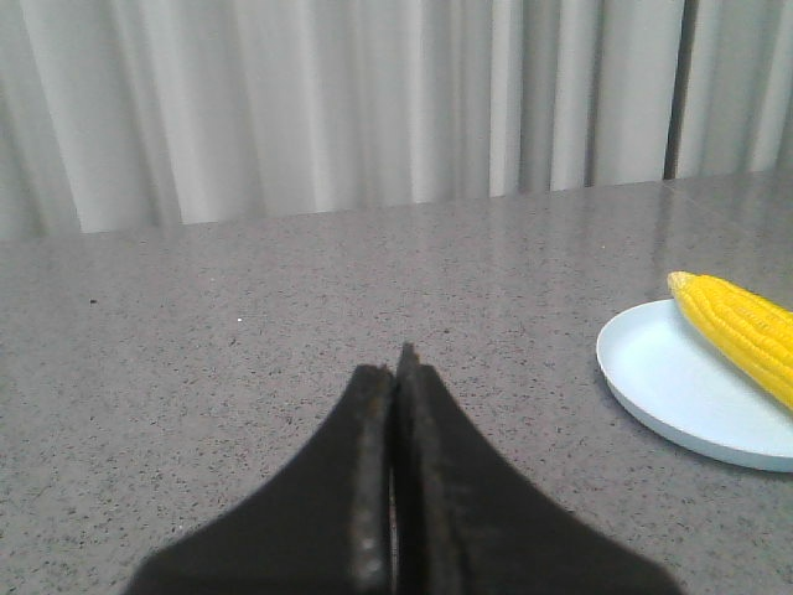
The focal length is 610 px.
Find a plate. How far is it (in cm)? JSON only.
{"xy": [675, 383], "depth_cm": 42.5}
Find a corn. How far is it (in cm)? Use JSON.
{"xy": [750, 329], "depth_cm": 41.0}
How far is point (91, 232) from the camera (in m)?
0.791
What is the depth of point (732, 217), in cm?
70.2
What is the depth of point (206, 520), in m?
0.345
